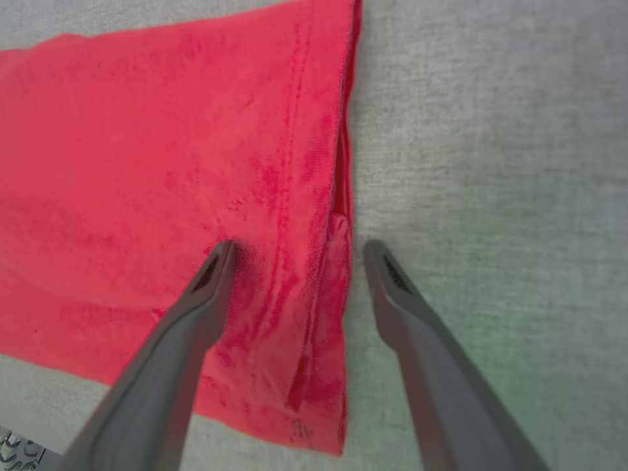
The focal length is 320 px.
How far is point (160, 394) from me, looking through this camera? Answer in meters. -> ~0.060 meters
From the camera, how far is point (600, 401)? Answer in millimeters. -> ~89 millimeters
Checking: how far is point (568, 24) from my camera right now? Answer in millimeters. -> ~84 millimeters
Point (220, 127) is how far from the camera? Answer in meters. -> ~0.106 meters
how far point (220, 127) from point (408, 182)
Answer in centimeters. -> ~6.4 centimeters
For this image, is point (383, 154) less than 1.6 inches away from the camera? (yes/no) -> No
